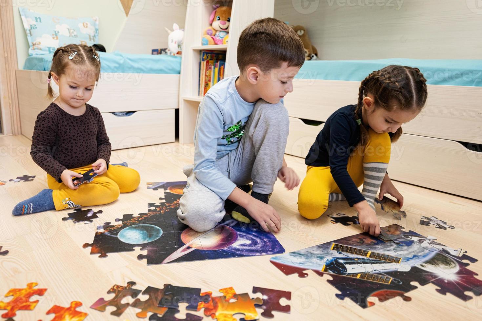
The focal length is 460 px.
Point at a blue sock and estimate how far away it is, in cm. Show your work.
Pixel: (35, 203)
Edges: (11, 213), (52, 197)
Span in pixels = √((52 − 11)² + (213 − 197)²) = 44 px
Physical span ≈ 15.5 cm
Distance = focal length × physical span ÷ span in pixels = 460 × 15.5 ÷ 44 = 162.0 cm
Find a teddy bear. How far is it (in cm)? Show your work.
Pixel: (218, 26)
Edges: (212, 44), (224, 7)
Span in pixels = √((224 − 212)² + (44 − 7)²) = 39 px
Physical span ≈ 22.7 cm
Distance = focal length × physical span ÷ span in pixels = 460 × 22.7 ÷ 39 = 267.7 cm
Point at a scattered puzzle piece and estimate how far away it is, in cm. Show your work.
Pixel: (117, 299)
Edges: (95, 309), (140, 290)
Span in pixels = √((140 − 95)² + (309 − 290)²) = 49 px
Physical span ≈ 12.5 cm
Distance = focal length × physical span ÷ span in pixels = 460 × 12.5 ÷ 49 = 117.3 cm
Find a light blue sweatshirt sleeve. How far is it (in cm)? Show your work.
Pixel: (209, 148)
Edges: (205, 95), (220, 197)
Span in pixels = √((220 − 205)² + (197 − 95)²) = 103 px
Physical span ≈ 34.8 cm
Distance = focal length × physical span ÷ span in pixels = 460 × 34.8 ÷ 103 = 155.4 cm
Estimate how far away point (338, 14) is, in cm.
294.1
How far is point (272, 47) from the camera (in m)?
1.48
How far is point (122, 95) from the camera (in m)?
2.50
